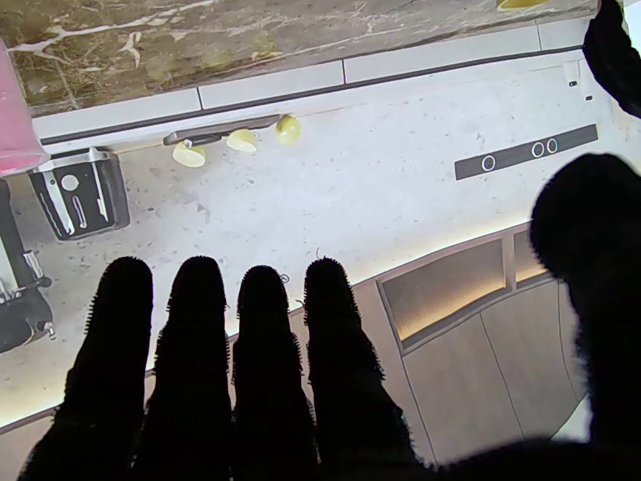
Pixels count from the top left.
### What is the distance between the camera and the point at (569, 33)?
about 808 mm

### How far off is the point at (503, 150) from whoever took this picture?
about 793 mm

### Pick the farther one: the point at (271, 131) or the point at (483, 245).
the point at (483, 245)

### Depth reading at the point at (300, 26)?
about 378 mm

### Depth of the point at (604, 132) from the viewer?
about 928 mm

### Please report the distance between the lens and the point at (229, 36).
about 347 mm

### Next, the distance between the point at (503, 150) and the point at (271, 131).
about 461 mm

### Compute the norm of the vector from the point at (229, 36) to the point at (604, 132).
about 909 mm

